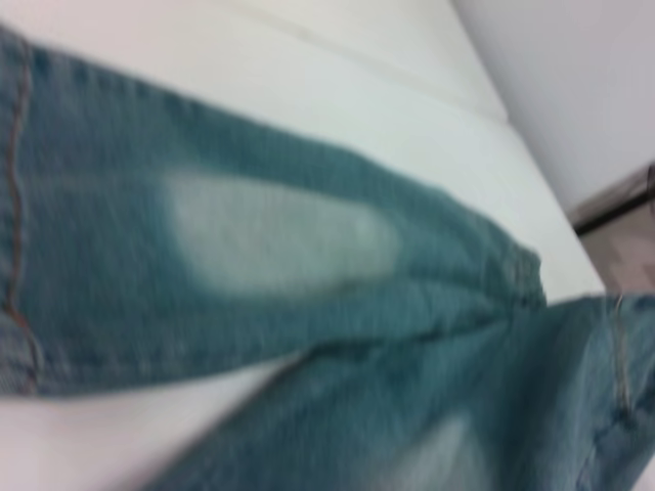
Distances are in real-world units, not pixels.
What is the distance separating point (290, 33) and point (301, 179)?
20.4 cm

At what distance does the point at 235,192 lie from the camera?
33.8cm

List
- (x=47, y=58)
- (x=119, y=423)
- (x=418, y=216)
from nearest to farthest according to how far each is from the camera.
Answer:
(x=119, y=423) → (x=47, y=58) → (x=418, y=216)

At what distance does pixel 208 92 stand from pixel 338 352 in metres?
0.186

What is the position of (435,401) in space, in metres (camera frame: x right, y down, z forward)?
(0.071, 0.095, 0.388)

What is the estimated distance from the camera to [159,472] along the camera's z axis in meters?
0.247

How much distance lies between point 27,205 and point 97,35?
14.5 cm

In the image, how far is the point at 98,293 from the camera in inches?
9.87

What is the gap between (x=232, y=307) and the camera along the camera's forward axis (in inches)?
11.83

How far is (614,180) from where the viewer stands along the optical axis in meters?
0.872

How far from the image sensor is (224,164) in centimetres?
34.5

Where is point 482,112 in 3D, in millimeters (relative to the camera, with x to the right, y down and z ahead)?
(215, -183, 834)

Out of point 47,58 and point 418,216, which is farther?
point 418,216

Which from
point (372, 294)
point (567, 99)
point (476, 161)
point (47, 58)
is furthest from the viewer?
point (567, 99)

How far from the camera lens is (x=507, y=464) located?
0.401m

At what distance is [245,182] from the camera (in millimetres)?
348

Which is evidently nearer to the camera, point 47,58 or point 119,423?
point 119,423

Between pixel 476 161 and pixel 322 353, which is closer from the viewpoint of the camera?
pixel 322 353

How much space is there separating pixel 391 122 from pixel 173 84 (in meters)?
0.265

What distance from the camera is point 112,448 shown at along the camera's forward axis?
0.785 feet

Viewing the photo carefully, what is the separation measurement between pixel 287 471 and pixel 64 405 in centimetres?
10.6

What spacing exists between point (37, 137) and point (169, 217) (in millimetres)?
65

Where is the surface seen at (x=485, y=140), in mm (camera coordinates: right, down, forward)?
(204, -135, 775)
